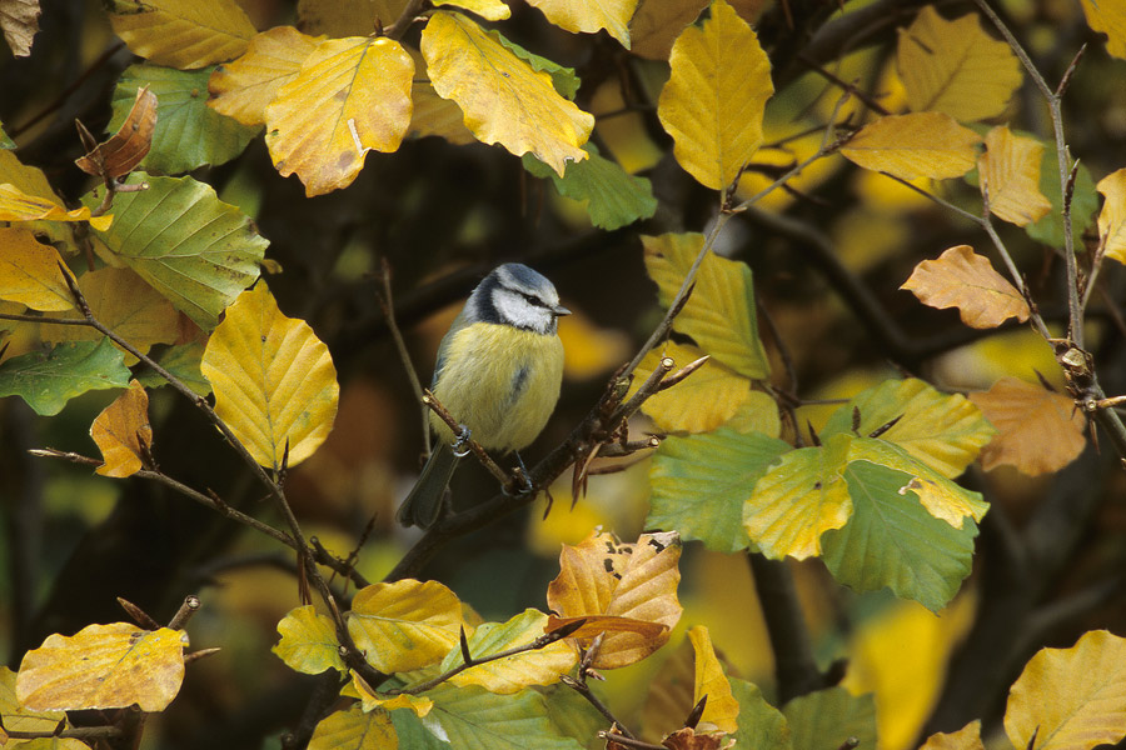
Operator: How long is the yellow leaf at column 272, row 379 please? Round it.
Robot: 7 centimetres
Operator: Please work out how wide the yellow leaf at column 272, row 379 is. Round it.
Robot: 5 centimetres
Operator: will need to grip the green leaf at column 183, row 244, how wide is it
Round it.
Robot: 4 centimetres
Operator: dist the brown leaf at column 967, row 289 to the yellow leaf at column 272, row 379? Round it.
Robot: 27 centimetres
